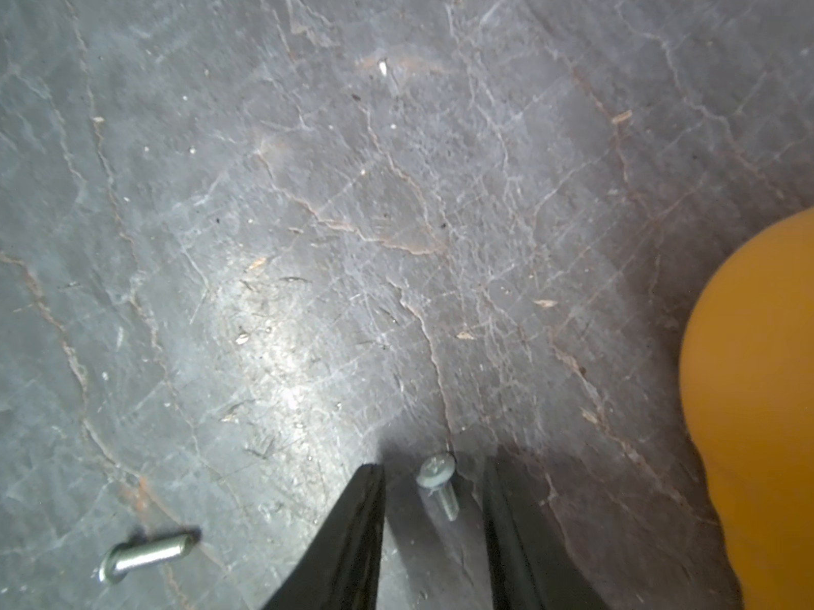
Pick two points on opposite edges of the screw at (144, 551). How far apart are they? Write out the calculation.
Actual size ≈ 3.0 cm
Edges: (98, 571), (191, 533)
Apparent size = √((191 - 98)² + (571 - 533)²) = 100 px
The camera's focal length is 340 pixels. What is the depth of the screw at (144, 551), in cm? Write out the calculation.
Depth = focal length · actual size / apparent size = 340 · 3.0 / 100 = 10.2 cm
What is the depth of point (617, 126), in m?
0.098
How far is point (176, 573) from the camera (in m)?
0.106
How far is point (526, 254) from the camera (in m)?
0.100
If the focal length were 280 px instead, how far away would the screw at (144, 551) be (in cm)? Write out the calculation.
Depth = focal length · actual size / apparent size = 280 · 3.0 / 100 = 8.4 cm
